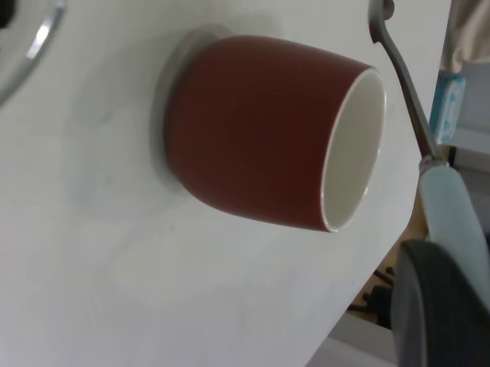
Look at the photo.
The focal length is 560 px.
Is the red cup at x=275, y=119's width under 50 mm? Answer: no
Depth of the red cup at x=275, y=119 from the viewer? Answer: about 24.7 cm
